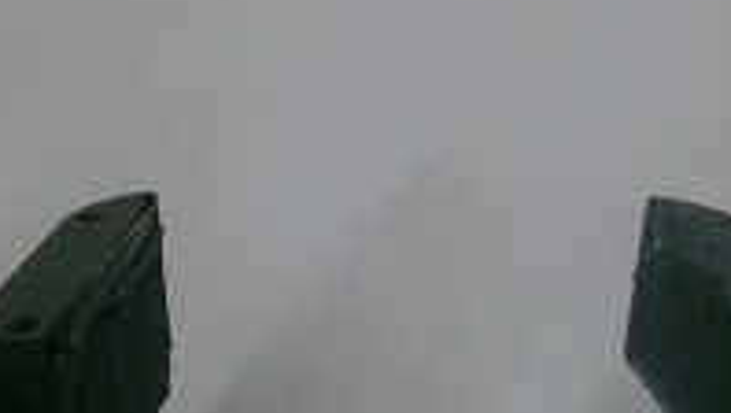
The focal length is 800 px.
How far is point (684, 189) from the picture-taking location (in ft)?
0.564

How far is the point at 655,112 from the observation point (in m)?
0.179

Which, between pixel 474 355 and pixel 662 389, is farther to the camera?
pixel 474 355

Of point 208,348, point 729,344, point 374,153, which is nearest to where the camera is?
point 729,344

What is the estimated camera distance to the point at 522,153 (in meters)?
0.172

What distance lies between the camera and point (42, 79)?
0.168 m

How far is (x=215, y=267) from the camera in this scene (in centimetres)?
15.5

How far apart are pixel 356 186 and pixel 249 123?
2.6 cm

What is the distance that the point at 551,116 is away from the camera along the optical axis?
0.578 ft

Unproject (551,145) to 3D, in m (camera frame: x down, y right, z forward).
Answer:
(-0.013, 0.040, 0.173)

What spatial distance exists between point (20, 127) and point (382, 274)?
0.079m

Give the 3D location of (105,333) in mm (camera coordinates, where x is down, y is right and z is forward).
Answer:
(13, -27, 82)

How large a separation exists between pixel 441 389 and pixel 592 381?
3.0cm

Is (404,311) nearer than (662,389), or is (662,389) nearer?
(662,389)

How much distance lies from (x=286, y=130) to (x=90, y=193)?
41mm

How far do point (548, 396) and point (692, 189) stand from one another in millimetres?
57

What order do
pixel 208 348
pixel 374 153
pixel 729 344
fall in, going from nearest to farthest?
pixel 729 344
pixel 208 348
pixel 374 153

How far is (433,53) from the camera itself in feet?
0.589

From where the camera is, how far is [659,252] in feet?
0.332

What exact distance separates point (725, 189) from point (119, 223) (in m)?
0.132

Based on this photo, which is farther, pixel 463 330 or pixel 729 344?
pixel 463 330

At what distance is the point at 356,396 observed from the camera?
14.7cm

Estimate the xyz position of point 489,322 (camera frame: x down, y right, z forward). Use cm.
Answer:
(2.3, 2.4, 15.5)
